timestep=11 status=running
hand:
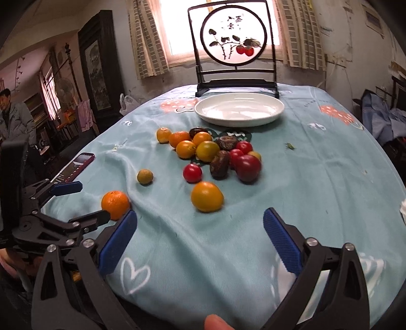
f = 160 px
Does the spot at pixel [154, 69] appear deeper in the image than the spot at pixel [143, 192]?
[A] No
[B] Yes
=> [B]
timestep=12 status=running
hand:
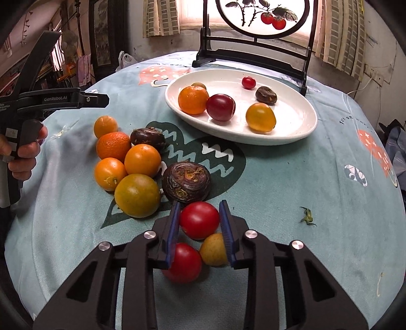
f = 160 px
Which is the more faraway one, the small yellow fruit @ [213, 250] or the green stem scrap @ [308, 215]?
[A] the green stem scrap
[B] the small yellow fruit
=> [A]
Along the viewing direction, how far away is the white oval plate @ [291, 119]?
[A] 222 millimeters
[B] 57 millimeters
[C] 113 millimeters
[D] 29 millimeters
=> [A]
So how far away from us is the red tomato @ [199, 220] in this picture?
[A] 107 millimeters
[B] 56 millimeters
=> [A]
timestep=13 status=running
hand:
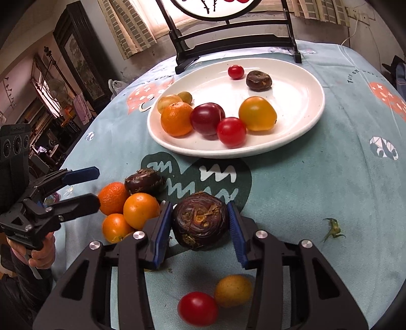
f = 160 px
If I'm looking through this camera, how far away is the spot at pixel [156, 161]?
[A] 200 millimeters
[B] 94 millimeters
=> [A]
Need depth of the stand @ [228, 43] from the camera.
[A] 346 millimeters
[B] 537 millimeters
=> [A]
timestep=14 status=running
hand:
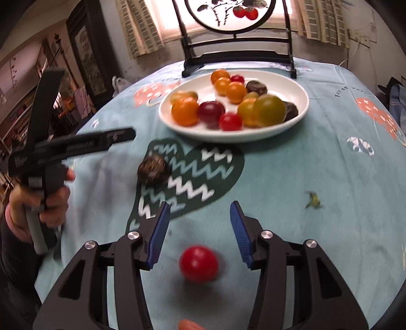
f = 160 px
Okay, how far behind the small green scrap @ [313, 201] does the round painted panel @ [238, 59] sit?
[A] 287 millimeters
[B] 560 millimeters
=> [A]
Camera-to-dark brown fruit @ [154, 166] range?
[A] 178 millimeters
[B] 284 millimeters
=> [A]
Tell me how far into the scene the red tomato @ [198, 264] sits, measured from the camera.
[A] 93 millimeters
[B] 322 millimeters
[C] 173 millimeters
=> [A]
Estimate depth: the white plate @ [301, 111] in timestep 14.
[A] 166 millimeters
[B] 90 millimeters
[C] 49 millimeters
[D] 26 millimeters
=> [A]
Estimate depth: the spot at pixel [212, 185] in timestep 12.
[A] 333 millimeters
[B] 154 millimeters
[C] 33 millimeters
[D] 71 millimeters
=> [B]
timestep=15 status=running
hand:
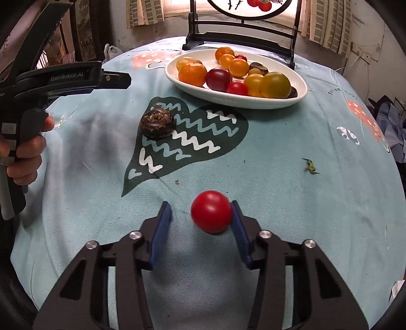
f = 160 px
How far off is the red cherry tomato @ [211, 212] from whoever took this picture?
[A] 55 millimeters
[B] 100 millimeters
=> [B]
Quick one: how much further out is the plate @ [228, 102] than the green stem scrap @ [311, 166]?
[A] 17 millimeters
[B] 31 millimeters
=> [B]
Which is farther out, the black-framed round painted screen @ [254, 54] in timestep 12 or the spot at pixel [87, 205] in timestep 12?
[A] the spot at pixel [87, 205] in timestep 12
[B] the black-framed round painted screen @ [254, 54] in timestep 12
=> [B]
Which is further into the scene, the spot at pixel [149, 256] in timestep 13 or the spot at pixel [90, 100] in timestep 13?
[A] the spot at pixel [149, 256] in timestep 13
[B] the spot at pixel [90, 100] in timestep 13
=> [B]
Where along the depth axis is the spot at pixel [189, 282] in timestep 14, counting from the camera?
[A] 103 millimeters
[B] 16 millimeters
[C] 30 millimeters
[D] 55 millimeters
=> [A]
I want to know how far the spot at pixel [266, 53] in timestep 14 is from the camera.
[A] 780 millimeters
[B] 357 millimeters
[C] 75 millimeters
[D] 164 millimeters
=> [B]
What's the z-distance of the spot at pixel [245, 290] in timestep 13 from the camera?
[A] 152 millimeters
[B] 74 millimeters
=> [B]
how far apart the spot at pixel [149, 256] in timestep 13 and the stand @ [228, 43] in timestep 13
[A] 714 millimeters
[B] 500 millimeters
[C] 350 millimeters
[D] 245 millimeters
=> [B]
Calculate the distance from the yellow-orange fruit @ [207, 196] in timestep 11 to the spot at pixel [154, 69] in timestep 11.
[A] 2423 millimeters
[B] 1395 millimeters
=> [B]
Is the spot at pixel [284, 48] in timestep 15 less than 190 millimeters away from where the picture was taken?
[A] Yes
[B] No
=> [B]
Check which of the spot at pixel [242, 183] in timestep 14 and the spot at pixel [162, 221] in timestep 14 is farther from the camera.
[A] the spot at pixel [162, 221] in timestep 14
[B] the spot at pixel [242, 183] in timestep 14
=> [B]
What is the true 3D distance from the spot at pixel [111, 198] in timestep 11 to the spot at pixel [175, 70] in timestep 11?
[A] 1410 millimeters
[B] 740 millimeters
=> [A]
